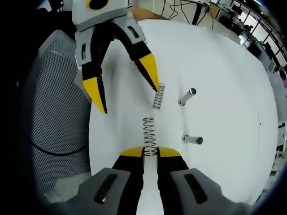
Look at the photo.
Has pixel (84, 93) got more than 40 centimetres of space between it and the camera? Reply YES or NO. NO
Need the closer of pixel (128, 116) and pixel (148, 66) to the camera. pixel (148, 66)
Tell me if pixel (141, 63) is farther away than pixel (118, 119). Reply YES or NO. NO
how far away is pixel (148, 66) from the loose spring at (158, 95)
In cm, please. 8.4 centimetres
Report the point-to-point distance between pixel (181, 65) and pixel (141, 63). In cm, please. 15.0 centimetres
Am I right that pixel (81, 61) is closer to the camera than pixel (181, 65), or not? Reply YES or NO. YES
